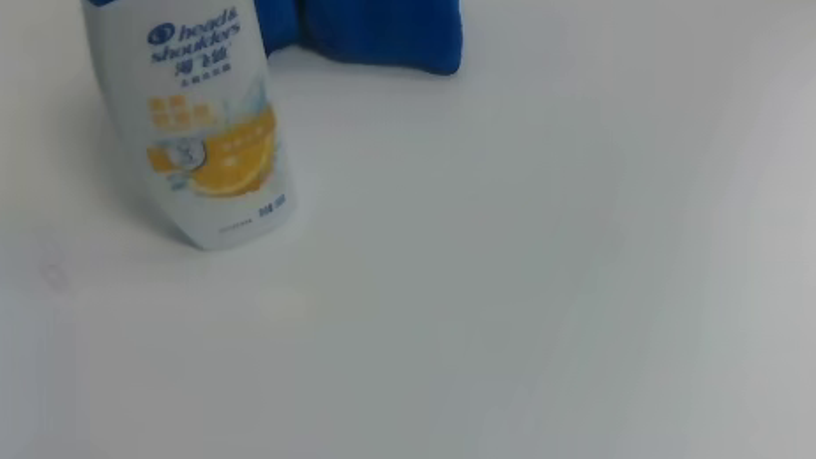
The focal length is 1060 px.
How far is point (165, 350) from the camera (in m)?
0.42
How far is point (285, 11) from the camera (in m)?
0.50
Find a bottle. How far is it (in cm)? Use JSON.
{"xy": [179, 59], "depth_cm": 36.7}
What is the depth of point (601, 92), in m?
0.52
